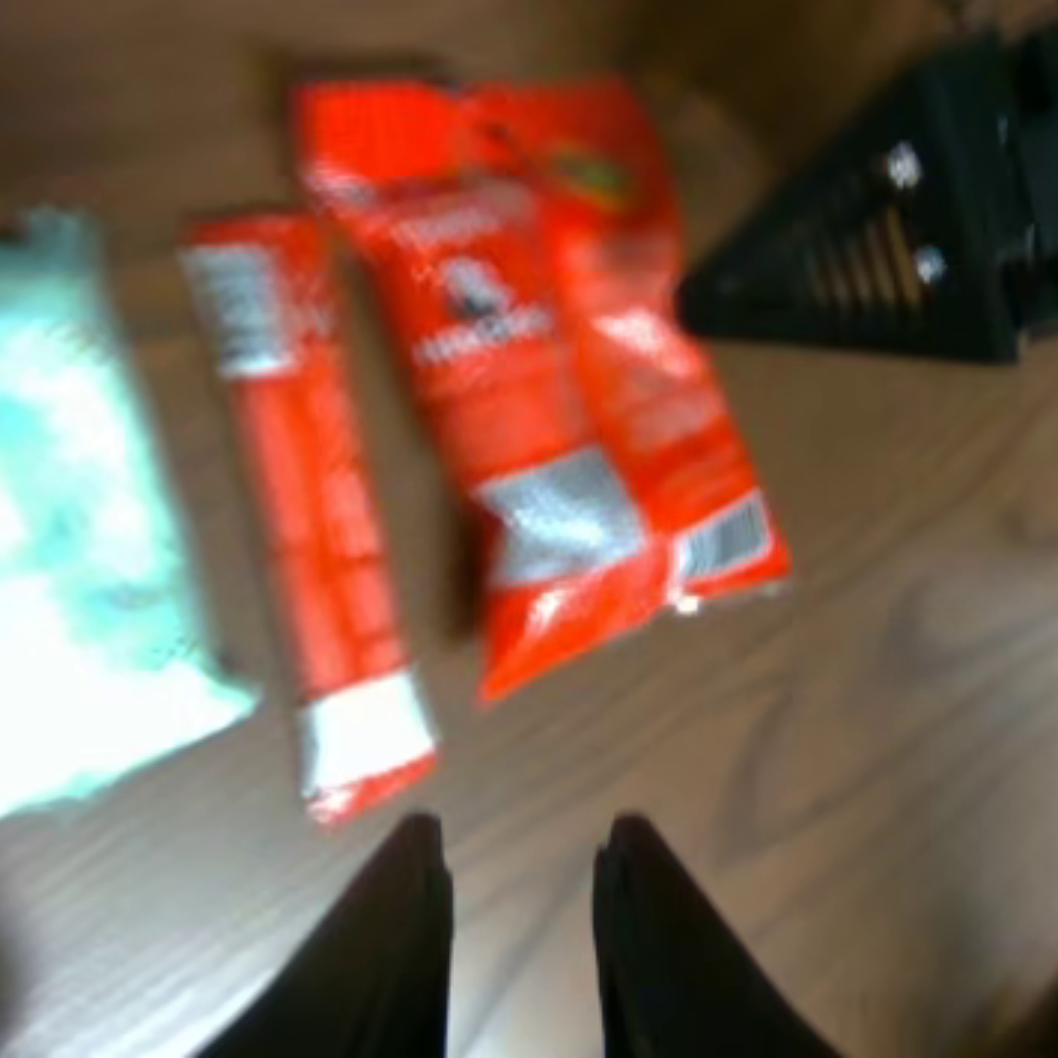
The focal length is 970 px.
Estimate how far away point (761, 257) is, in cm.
22.5
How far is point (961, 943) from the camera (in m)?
0.374
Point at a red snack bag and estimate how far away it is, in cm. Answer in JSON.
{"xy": [251, 254], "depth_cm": 24.4}
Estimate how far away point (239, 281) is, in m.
0.242
